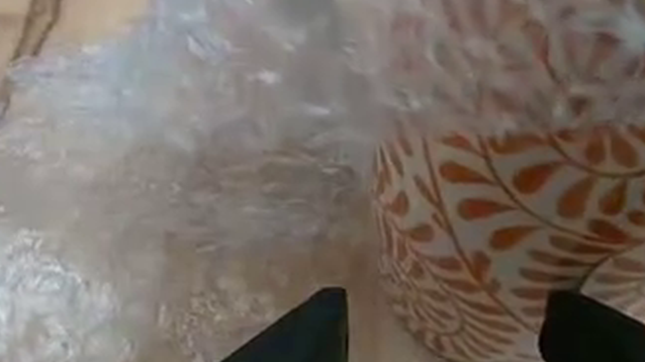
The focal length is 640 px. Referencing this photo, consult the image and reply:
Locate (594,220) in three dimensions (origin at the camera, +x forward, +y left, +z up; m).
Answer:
(0.082, -0.036, -0.005)

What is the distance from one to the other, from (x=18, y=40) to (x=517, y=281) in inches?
6.35

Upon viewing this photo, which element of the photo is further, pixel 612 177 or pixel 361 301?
pixel 361 301

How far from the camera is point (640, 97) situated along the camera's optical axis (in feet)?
0.21

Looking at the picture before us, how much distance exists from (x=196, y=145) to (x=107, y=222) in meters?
0.03

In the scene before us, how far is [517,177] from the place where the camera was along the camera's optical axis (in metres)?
0.08

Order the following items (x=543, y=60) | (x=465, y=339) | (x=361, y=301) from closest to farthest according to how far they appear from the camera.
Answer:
1. (x=543, y=60)
2. (x=465, y=339)
3. (x=361, y=301)

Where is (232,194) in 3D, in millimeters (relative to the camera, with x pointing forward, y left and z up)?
(171, 23, -4)

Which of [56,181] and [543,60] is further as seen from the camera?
[56,181]

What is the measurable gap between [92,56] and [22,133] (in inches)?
1.33

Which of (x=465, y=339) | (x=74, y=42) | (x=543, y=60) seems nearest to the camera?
(x=543, y=60)

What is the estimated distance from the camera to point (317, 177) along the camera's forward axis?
0.18 m

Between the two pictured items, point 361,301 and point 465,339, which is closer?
point 465,339

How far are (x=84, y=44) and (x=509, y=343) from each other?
14.9cm

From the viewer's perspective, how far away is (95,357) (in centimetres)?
13.9

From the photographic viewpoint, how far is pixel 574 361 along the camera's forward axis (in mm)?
87

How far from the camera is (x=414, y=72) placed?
8.9 cm

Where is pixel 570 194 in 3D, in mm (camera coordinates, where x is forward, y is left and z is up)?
(80, -32, -2)

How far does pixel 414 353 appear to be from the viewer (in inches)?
5.85

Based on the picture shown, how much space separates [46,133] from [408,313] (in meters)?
0.10

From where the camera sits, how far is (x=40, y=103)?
0.18 metres

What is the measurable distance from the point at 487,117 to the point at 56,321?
10.7 centimetres

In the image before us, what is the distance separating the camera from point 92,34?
202 millimetres
